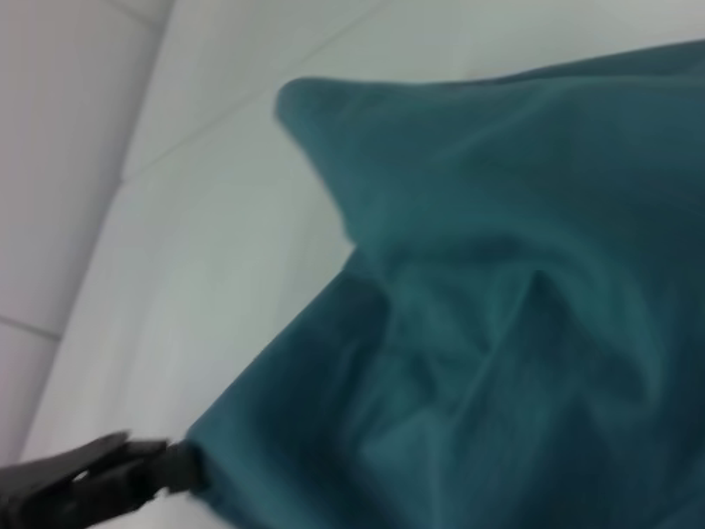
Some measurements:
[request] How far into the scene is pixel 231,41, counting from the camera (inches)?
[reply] 30.5 in
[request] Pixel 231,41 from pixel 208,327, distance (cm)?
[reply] 31.4 cm
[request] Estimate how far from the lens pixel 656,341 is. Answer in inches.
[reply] 9.2 in
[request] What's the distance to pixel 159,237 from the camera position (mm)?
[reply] 739 mm
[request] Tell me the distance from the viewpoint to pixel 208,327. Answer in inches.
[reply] 22.7 in
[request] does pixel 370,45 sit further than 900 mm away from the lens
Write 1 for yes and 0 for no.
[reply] 0
